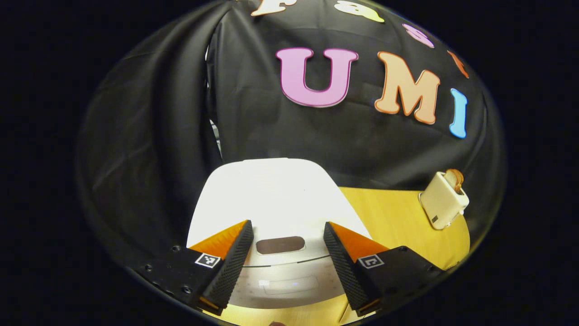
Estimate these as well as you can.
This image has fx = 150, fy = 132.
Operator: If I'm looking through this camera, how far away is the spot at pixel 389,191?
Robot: Its depth is about 479 millimetres.
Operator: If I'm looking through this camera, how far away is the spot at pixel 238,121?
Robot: Its depth is about 570 millimetres.
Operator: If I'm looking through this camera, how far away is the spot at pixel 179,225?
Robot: Its depth is about 448 millimetres.
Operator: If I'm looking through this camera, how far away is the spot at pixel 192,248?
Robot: Its depth is about 79 millimetres.
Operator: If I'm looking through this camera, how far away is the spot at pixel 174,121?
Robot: Its depth is about 383 millimetres.
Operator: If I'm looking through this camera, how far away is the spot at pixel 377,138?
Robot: Its depth is about 487 millimetres.
